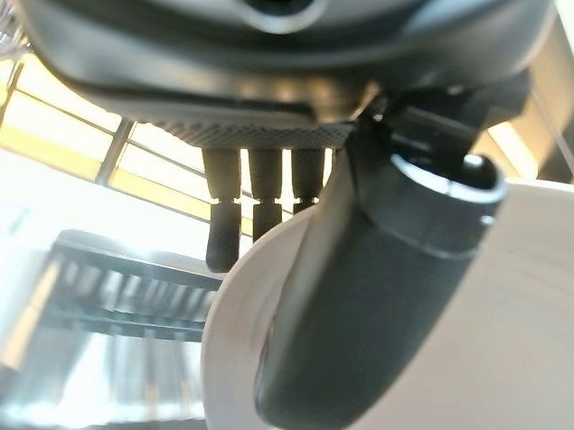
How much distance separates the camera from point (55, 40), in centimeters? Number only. 4.3
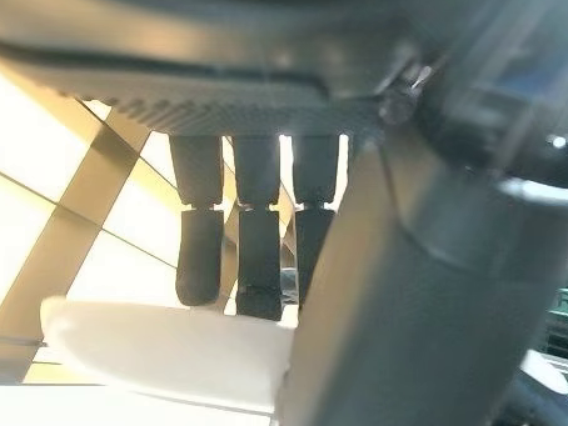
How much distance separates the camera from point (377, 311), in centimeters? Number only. 5.3
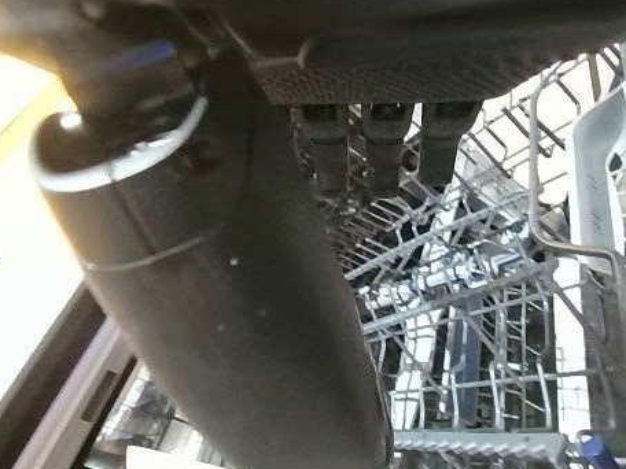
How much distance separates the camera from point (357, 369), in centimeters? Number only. 7.5
